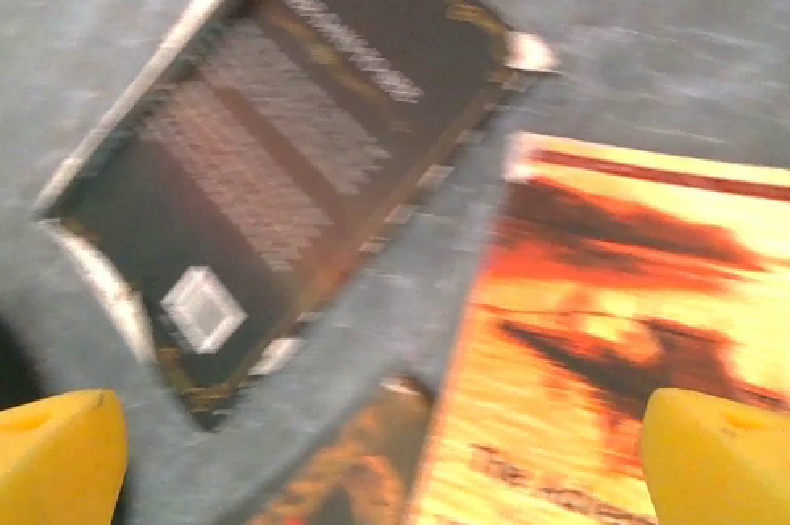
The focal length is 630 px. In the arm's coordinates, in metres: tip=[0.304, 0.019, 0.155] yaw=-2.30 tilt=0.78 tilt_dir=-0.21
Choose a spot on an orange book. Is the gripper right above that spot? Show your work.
Orange book: at (665, 334)
Where the gripper would land: (546, 362)
Offset right in the picture ≈ 0.034 m
Offset up in the picture ≈ 0.009 m
Picture right, in the arm's axes = (cos(yaw), sin(yaw)) = (cos(-2.30), sin(-2.30)) = (-0.666, -0.746)
Picture up, in the arm's axes = (-sin(yaw), cos(yaw)) = (0.746, -0.666)
Move = offset right × picture right + offset up × picture up = 0.034 × (-0.666, -0.746) + 0.009 × (0.746, -0.666) = (-0.016, -0.031) m
New position = tip + move = (0.304, 0.019) + (-0.016, -0.031) = (0.288, -0.012) m
Distance to move = √((-0.016)² + (-0.031)²) = 0.035 m
Lined up (within 0.02 m)? 0.035 ≥ 0.02, so no
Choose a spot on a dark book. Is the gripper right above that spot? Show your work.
Dark book: at (292, 140)
Where the gripper would land: (546, 362)
Offset right in the picture ≈ -0.102 m
Offset up in the picture ≈ 0.086 m
Picture right, in the arm's axes = (cos(yaw), sin(yaw)) = (cos(-2.30), sin(-2.30)) = (-0.666, -0.746)
Picture up, in the arm's axes = (-sin(yaw), cos(yaw)) = (0.746, -0.666)
Move = offset right × picture right + offset up × picture up = -0.102 × (-0.666, -0.746) + 0.086 × (0.746, -0.666) = (0.132, 0.019) m
New position = tip + move = (0.304, 0.019) + (0.132, 0.019) = (0.436, 0.038) m
Distance to move = √(0.132² + 0.019²) = 0.133 m
Lined up (within 0.02 m)? 0.133 ≥ 0.02, so no
